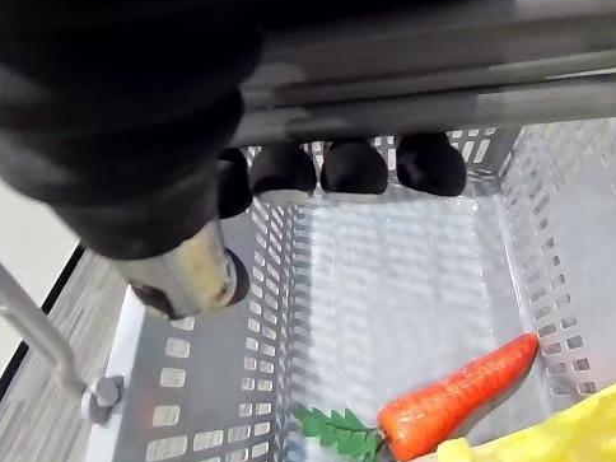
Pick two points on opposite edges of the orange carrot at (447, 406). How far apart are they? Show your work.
Real span ≈ 11.9 cm
Edge pixels: (388, 437), (527, 367)
Span in pixels = sqrt((527 - 388)^2 + (437 - 367)^2) = 156 px
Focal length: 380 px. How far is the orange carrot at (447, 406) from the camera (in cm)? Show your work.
Depth = focal length * real span / span in pixels = 380 * 11.9 / 156 = 29.0 cm
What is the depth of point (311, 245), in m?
0.39
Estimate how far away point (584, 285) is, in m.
0.24
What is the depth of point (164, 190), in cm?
6.1
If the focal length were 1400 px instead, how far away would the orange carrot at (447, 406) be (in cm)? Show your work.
Depth = focal length * real span / span in pixels = 1400 * 11.9 / 156 = 106.8 cm
